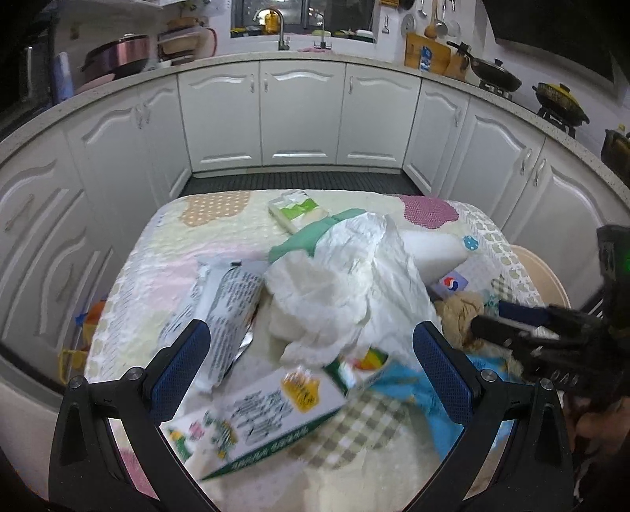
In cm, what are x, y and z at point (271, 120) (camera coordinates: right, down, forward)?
(-22.5, -76.9, 119.7)

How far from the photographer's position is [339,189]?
4.436 ft

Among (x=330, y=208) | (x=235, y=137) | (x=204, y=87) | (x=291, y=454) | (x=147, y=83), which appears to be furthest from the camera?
(x=235, y=137)

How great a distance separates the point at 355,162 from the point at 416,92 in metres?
0.616

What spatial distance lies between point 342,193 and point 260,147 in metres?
1.152

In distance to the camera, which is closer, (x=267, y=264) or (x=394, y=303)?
(x=394, y=303)

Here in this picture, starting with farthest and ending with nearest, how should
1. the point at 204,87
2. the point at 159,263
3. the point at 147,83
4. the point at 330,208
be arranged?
the point at 204,87
the point at 147,83
the point at 330,208
the point at 159,263

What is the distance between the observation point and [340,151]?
1.397 m

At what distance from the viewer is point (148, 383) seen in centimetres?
5.8

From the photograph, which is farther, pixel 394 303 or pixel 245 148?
pixel 245 148

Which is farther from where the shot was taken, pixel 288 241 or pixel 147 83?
pixel 147 83

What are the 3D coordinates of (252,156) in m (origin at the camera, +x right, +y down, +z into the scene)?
(-0.357, -0.610, 1.353)

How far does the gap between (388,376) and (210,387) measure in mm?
143

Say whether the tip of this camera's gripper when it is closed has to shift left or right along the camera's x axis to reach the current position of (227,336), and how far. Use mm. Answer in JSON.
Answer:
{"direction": "left", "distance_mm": 68}

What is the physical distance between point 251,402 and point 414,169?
1540 millimetres

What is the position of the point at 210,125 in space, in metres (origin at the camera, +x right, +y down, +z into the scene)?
(-0.577, -0.752, 1.147)

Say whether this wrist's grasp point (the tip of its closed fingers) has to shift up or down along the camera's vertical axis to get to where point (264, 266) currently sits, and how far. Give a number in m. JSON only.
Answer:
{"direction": "up", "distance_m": 0.027}

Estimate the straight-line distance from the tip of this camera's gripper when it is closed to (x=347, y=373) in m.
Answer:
0.057

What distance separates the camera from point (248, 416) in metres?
0.125

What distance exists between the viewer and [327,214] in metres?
0.291

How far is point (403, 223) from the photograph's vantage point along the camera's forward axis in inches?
12.88

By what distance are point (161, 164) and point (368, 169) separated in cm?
123.8

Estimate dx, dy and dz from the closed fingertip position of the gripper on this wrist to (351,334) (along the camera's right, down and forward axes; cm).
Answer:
(2.8, 1.9, 3.1)

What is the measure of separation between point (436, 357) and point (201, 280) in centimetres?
20.8

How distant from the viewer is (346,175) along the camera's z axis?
147.0 cm

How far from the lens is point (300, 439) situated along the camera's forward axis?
144 mm

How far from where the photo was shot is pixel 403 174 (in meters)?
1.548
